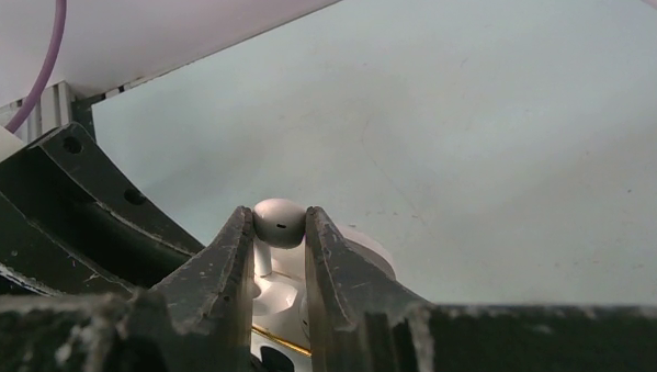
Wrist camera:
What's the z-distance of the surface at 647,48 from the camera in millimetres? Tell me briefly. The surface at 647,48 is at a depth of 568 mm.
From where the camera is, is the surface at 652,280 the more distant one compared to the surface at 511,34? No
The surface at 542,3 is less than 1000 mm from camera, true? Yes
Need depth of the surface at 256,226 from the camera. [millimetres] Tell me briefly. The camera depth at the surface at 256,226 is 146 mm.
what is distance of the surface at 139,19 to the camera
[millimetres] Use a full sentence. Seen from the camera, the surface at 139,19 lies at a depth of 667 mm.
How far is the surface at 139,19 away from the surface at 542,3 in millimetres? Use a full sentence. The real-world distance between the surface at 139,19 and the surface at 542,3 is approximately 562 mm.
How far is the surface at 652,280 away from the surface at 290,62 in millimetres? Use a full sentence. Between the surface at 652,280 and the surface at 290,62, the distance is 463 mm.
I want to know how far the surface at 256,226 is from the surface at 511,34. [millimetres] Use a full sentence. The surface at 511,34 lies at a distance from the surface at 256,226 of about 571 mm.
